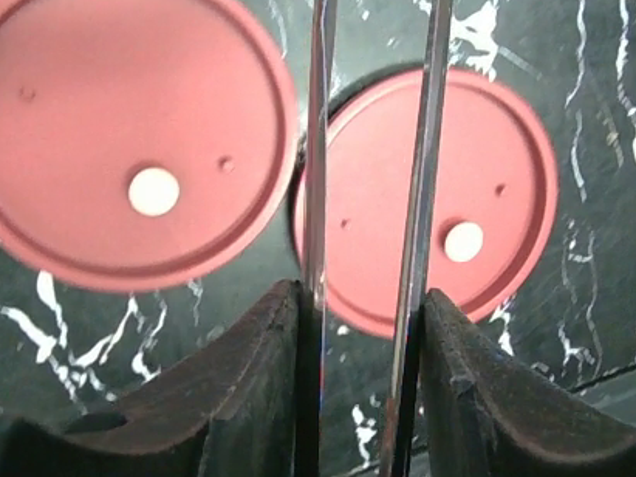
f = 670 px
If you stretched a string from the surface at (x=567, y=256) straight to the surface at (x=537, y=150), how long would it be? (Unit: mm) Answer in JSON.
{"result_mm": 79}

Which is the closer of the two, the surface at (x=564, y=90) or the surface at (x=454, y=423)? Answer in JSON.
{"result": "surface at (x=454, y=423)"}

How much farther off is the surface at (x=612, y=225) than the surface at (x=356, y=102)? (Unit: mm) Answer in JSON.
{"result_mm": 76}

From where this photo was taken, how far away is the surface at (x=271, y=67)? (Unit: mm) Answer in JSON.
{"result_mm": 298}

